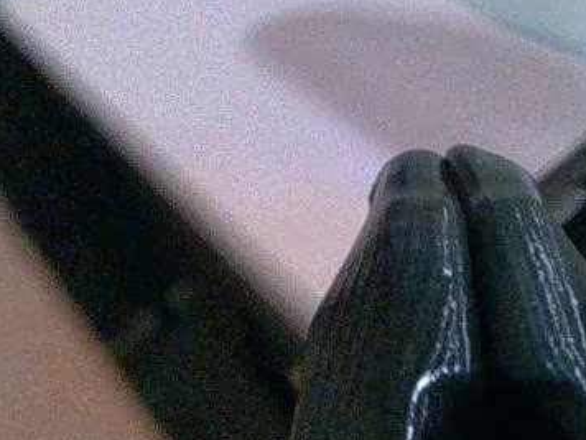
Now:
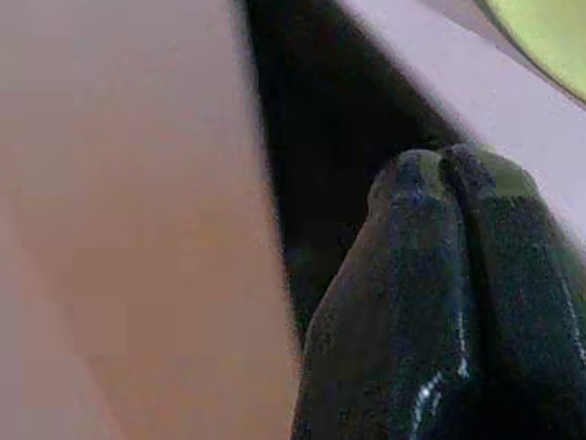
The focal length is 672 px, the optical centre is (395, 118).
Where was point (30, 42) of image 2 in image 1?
out of view
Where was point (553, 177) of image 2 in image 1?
[257, 163]
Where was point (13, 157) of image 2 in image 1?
out of view
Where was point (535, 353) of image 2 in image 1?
on the gripper
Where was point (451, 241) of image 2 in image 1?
on the gripper
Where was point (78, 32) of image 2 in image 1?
out of view
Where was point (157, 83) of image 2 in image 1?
out of view
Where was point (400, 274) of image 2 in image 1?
on the gripper
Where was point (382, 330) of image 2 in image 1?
on the gripper
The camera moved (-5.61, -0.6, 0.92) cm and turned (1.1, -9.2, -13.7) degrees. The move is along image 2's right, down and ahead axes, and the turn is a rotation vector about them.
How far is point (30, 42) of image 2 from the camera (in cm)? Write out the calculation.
In image 1: out of view, so can't triangulate
Depth by eye ≈ 20.1 cm
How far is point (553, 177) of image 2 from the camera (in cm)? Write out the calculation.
In image 1: (257, 163)
Lens distortion: small
Corrected for the turn = (257, 163) rotated by (-1.1, 9.2, 13.7) degrees = (358, 154)
Parallax in x = 358 - 553 = -195 px
Pixels from centre = 358 - 395 = -37 px
Depth = (focal length × move right - pixels from centre × move ahead) / parallax = (672 × (-5.61) - (-37) × 0.92) / (-195) = (-3769.92 - (-34.04)) / (-195) = -3735.88 / (-195) = 19.2 cm
